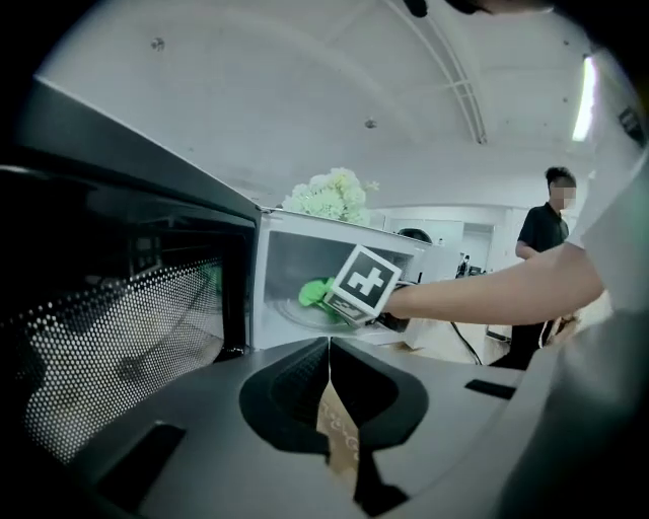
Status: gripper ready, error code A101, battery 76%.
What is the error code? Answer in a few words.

A101

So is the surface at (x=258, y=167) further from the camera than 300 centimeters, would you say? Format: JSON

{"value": true}

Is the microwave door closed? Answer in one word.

No

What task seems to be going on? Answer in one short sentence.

Someone is reaching into an open microwave, near a green object inside.

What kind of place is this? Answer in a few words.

A white indoor room

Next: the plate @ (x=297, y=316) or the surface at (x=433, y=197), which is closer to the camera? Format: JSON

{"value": "plate @ (x=297, y=316)"}

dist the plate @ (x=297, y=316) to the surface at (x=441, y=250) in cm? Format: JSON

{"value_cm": 34.1}

